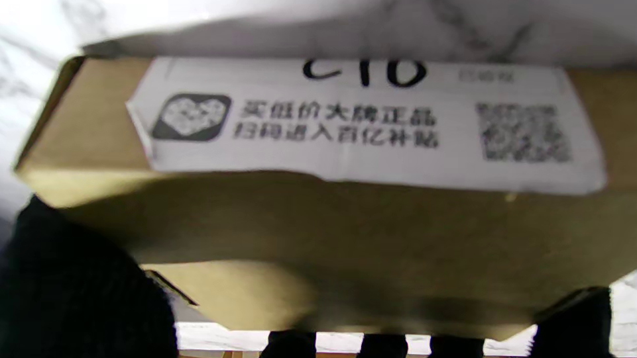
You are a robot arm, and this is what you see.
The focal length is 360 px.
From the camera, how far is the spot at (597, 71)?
about 65 mm
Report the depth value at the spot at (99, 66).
about 74 mm
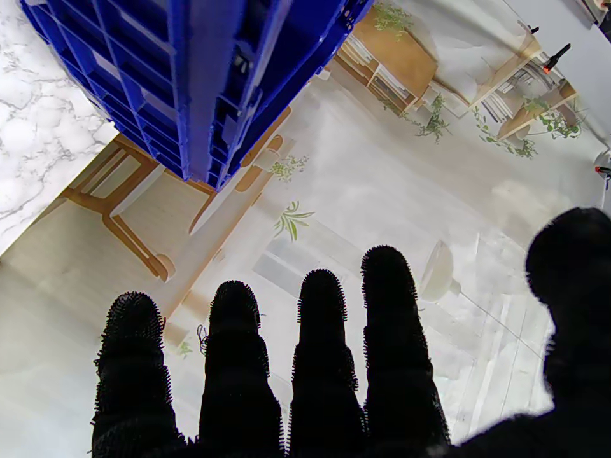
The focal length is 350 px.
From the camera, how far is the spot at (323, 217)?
about 656 mm
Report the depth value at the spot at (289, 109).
about 729 mm
